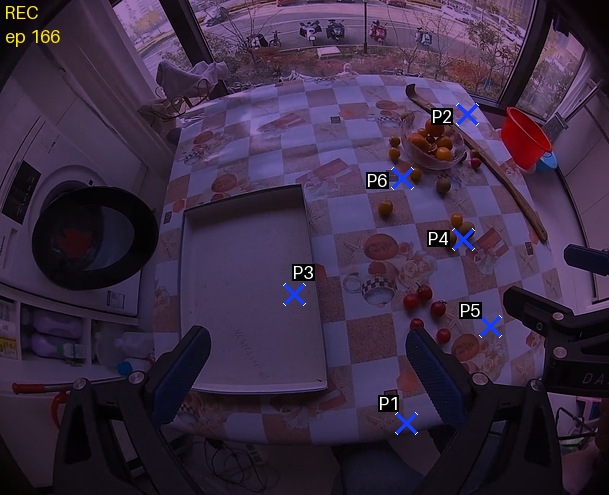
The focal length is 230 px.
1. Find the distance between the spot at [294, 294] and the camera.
0.328 m
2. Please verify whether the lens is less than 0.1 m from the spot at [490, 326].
No
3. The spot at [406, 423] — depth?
0.249 m
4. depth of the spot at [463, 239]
0.322 m
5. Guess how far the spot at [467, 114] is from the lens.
0.395 m
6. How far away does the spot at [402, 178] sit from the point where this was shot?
0.366 m
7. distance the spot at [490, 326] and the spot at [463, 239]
0.150 m
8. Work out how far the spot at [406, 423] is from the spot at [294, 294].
0.252 m
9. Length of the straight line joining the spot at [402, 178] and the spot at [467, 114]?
0.320 m
